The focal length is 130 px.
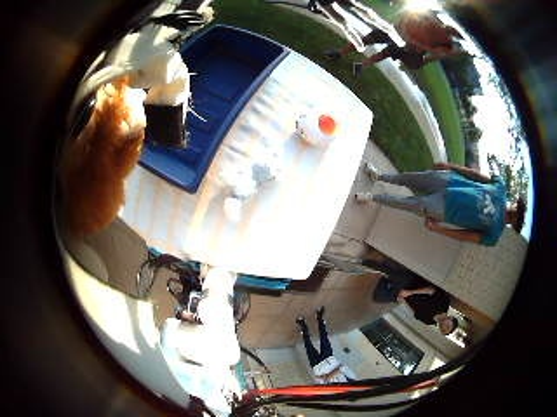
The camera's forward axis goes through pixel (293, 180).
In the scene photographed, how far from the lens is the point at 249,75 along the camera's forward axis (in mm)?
263

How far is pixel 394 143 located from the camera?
1.50 m

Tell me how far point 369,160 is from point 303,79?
1.44 m

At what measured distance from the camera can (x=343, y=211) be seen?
4.504ft

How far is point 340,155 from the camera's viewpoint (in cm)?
39.5

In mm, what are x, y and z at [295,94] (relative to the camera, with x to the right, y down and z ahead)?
(14, -278, 318)

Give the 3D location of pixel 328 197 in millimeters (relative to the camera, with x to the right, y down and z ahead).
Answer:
(120, 18, 402)

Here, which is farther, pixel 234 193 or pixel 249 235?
pixel 249 235

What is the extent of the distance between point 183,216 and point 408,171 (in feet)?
9.06

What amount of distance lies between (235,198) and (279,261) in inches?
10.09

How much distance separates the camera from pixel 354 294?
180.2 cm

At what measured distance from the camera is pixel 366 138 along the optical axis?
42.7cm

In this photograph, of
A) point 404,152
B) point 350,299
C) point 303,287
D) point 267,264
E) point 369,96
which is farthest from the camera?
point 350,299

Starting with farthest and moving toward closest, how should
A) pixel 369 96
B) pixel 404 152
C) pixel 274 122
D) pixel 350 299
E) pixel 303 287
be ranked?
pixel 350 299, pixel 404 152, pixel 369 96, pixel 303 287, pixel 274 122

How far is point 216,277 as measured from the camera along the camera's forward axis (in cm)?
30.8

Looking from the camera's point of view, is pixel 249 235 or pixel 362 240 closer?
pixel 249 235

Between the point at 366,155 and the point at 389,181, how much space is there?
1.326ft

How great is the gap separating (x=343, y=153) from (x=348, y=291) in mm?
2370

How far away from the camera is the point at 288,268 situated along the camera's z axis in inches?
15.41

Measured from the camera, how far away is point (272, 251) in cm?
36.5

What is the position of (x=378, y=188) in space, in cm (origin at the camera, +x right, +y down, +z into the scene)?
(118.2, -4.1, 152.8)

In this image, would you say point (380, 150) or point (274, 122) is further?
point (380, 150)

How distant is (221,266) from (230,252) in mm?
59
